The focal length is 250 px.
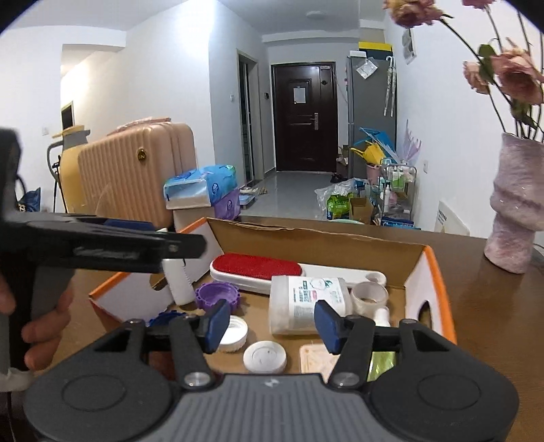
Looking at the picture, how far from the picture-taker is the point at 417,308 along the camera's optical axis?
240 millimetres

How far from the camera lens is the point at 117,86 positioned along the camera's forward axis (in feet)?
8.11

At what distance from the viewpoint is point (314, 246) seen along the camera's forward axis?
33.6 centimetres

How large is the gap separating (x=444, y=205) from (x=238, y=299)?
127.9 cm

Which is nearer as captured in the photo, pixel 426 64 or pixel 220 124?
pixel 426 64

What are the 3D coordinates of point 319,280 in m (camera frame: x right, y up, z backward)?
(0.051, -0.039, -0.274)

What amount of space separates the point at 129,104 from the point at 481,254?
3.70 metres

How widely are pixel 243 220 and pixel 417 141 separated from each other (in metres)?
1.76

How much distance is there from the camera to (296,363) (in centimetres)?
22.5

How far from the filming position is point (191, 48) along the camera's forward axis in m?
2.10

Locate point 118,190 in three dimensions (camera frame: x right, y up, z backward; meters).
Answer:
(-0.353, 0.124, -0.489)

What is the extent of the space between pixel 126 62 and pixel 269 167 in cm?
313.0

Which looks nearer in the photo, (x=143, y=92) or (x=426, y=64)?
(x=426, y=64)

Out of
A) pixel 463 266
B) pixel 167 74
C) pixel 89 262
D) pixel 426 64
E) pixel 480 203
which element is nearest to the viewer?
pixel 89 262

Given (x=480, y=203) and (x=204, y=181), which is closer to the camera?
(x=204, y=181)

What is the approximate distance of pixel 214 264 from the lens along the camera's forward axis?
0.34 meters

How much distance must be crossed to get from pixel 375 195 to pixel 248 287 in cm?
212.5

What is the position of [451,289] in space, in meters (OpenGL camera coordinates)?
(0.263, -0.065, -0.302)

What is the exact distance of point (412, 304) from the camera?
0.26 m

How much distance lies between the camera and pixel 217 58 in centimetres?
232.1

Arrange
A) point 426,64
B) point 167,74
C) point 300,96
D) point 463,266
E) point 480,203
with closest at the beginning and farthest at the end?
point 463,266 < point 480,203 < point 426,64 < point 167,74 < point 300,96

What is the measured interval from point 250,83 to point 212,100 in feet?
5.00

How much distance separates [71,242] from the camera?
0.10 meters
